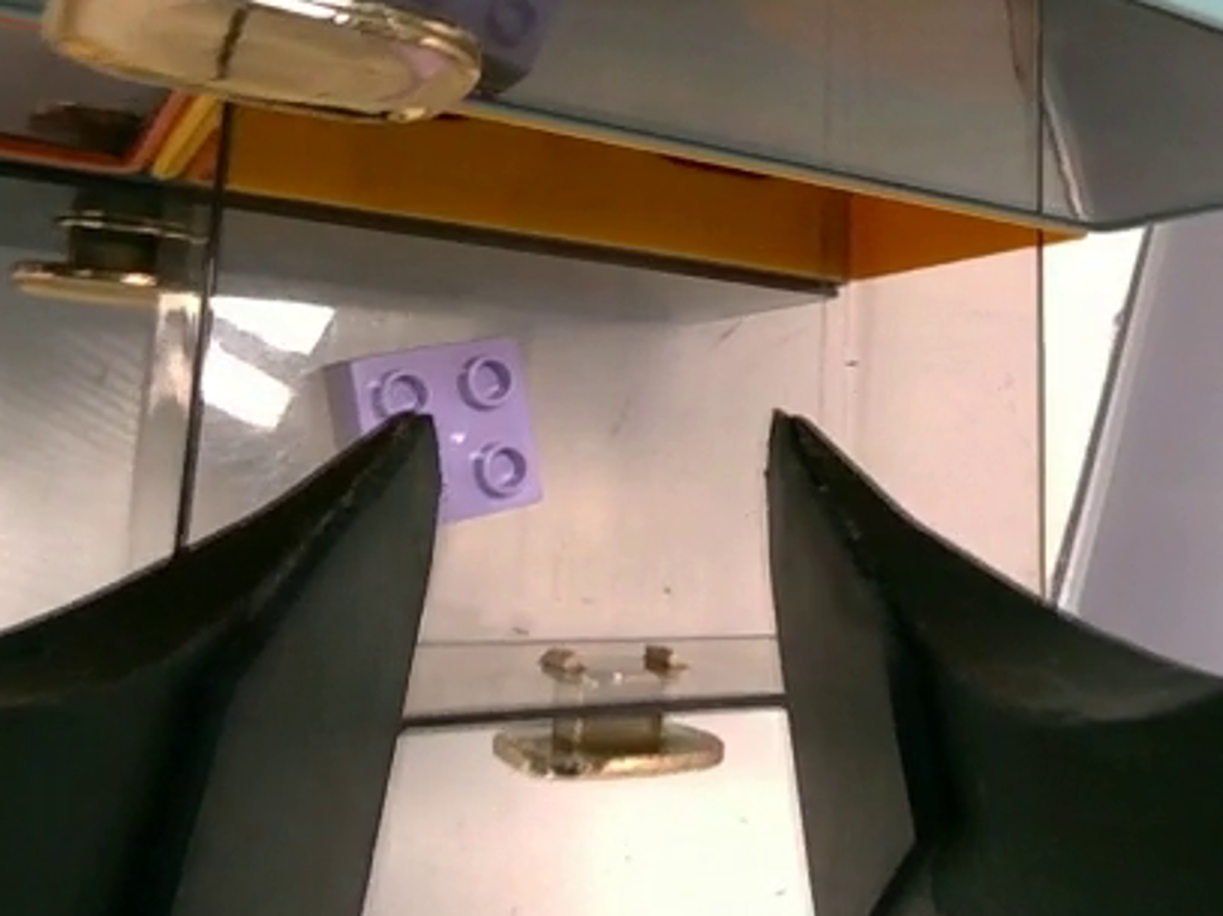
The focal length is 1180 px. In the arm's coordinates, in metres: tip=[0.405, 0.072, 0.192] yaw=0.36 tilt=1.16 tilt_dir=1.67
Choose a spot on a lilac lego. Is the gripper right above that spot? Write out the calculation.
Lilac lego: pixel (464, 385)
Where the gripper would land: (285, 494)
Offset right in the picture ≈ 0.006 m
Offset up in the picture ≈ 0.016 m
Picture right, in the arm's axes = (cos(yaw), sin(yaw)) = (cos(0.36), sin(0.36)) = (0.936, 0.352)
Picture up, in the arm's axes = (-sin(yaw), cos(yaw)) = (-0.352, 0.936)
Move = offset right × picture right + offset up × picture up = 0.006 × (0.936, 0.352) + 0.016 × (-0.352, 0.936) = (0.000, 0.017) m
Target = tip + move = (0.405, 0.072) + (0.000, 0.017) = (0.405, 0.089) m
Distance to move = √(0.000² + 0.017²) = 0.017 m
Lined up (within 0.02 m)? 0.017 < 0.02, so yes
